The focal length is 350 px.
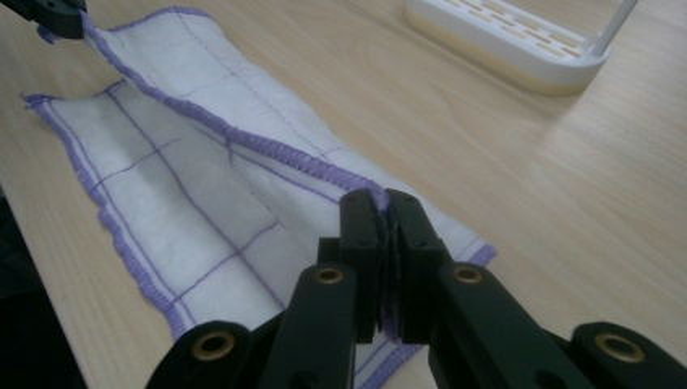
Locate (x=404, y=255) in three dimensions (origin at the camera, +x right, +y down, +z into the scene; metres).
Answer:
(0.014, 0.013, 0.078)

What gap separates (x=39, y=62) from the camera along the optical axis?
27.3 centimetres

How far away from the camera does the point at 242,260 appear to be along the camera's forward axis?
0.582 feet

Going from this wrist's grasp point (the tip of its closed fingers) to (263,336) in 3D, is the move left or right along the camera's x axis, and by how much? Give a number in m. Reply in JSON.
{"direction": "left", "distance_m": 0.023}

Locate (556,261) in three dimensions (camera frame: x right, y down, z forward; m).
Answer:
(0.109, 0.034, 0.179)

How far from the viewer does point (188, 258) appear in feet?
0.59

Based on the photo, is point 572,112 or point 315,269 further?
point 572,112

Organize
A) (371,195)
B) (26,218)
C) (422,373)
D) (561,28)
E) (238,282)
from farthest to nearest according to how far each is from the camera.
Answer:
(561,28) > (26,218) > (238,282) > (422,373) > (371,195)

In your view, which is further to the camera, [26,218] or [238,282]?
[26,218]

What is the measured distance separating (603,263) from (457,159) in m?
0.09

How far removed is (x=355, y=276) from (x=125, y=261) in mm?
159

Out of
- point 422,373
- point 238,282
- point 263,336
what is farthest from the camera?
point 238,282

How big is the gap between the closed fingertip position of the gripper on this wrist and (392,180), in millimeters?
94

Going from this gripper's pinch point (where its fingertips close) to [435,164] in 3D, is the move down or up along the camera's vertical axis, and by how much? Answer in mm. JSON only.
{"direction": "up", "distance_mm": 25}

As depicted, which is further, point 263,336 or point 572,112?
point 572,112

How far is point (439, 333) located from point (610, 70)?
0.30 meters

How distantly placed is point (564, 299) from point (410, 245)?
13.7 centimetres

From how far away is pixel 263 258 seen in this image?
17.6cm

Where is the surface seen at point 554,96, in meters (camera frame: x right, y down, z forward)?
(0.151, -0.070, 0.248)

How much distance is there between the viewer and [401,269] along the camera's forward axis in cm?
7.9

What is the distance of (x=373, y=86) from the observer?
0.26 meters

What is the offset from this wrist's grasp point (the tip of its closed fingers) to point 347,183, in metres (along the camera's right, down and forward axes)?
(-0.007, -0.010, 0.012)

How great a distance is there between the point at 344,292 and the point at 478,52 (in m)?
0.26

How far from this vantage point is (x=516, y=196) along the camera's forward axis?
20.1cm

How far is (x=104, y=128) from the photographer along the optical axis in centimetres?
23.1

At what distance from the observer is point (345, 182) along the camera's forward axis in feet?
0.41

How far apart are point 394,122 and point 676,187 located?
170 mm
